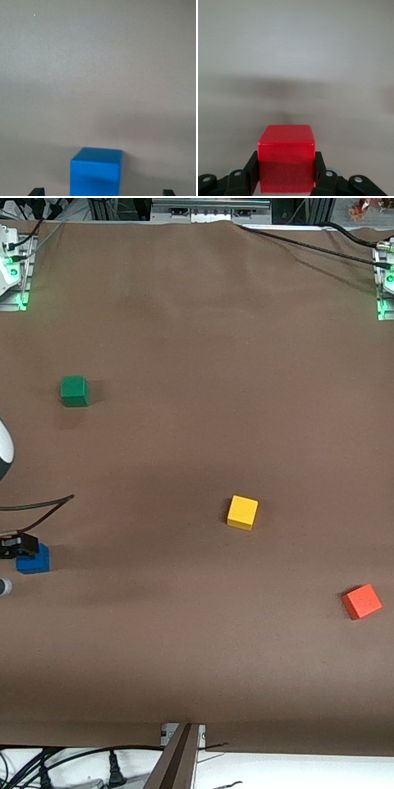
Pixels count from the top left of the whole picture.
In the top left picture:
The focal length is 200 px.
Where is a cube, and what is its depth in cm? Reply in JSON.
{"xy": [95, 177], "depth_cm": 20.2}
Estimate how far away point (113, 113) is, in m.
0.237
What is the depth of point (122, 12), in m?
0.219
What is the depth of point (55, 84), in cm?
23.6
